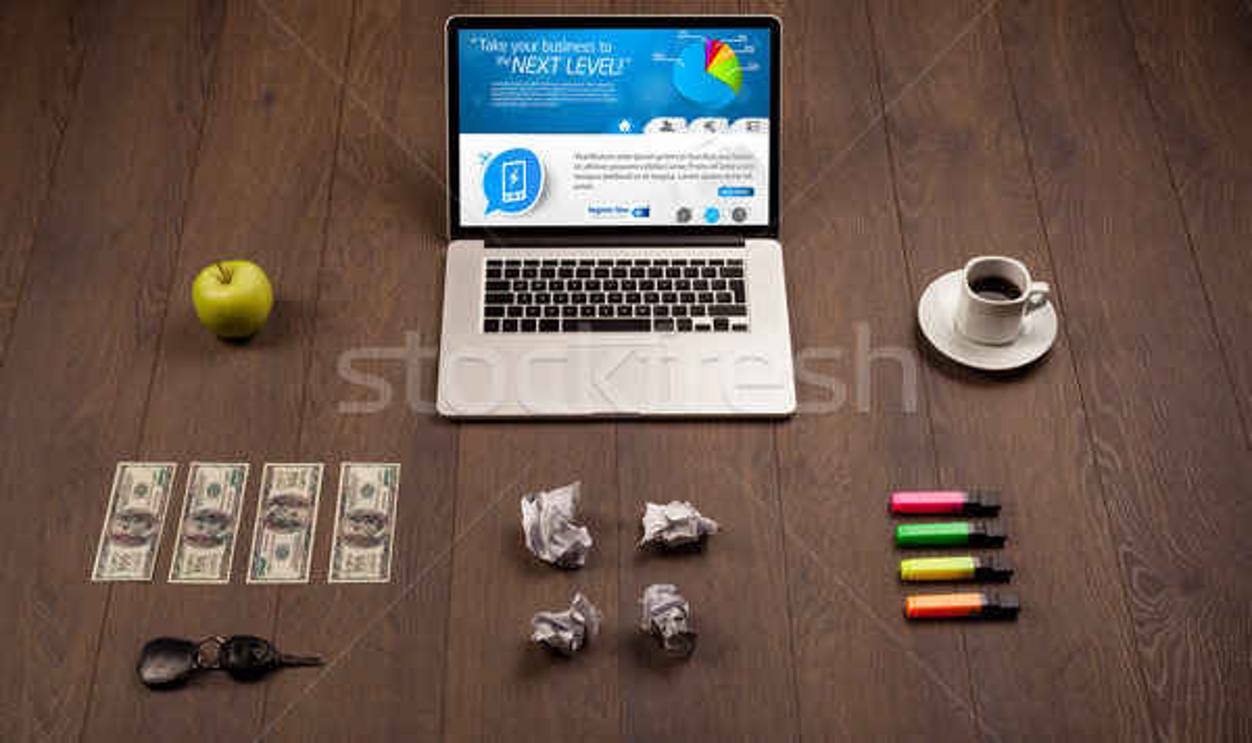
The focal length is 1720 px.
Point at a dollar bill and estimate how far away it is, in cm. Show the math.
Pixel: (209, 522)
Edges: (195, 581), (224, 464)
Size in the image = √((224 − 195)² + (581 − 464)²) = 121 px
Actual size ≈ 11.7 cm
Distance from the camera = focal length × actual size / size in the image = 1720 × 11.7 / 121 = 166.3 cm
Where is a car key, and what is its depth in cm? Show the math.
Pixel: (228, 658)
Edges: (140, 662), (320, 658)
Size in the image = √((320 − 140)² + (662 − 658)²) = 180 px
Actual size ≈ 16.6 cm
Distance from the camera = focal length × actual size / size in the image = 1720 × 16.6 / 180 = 158.6 cm
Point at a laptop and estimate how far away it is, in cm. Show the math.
Pixel: (614, 218)
Edges: (606, 17), (622, 414)
Size in the image = √((622 − 606)² + (414 − 17)²) = 397 px
Actual size ≈ 42.1 cm
Distance from the camera = focal length × actual size / size in the image = 1720 × 42.1 / 397 = 182.4 cm
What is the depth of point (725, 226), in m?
1.847
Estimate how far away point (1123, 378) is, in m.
1.778
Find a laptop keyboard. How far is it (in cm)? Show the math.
Pixel: (614, 295)
Edges: (483, 295), (745, 295)
Size in the image = 745 − 483 = 262 px
Actual size ≈ 27.7 cm
Distance from the camera = focal length × actual size / size in the image = 1720 × 27.7 / 262 = 181.8 cm
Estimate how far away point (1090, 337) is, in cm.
180.8
